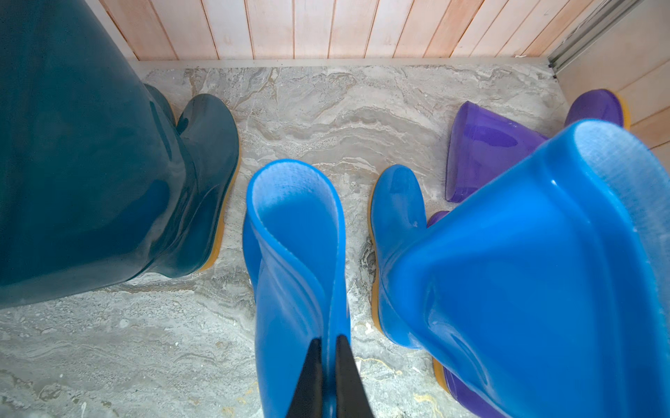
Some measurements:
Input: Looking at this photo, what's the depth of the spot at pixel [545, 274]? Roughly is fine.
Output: Approximately 130 mm.
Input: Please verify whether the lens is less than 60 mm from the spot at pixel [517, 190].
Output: No.
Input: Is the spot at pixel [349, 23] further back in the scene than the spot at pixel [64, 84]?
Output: Yes.
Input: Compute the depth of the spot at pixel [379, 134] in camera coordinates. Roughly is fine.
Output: Approximately 416 mm.
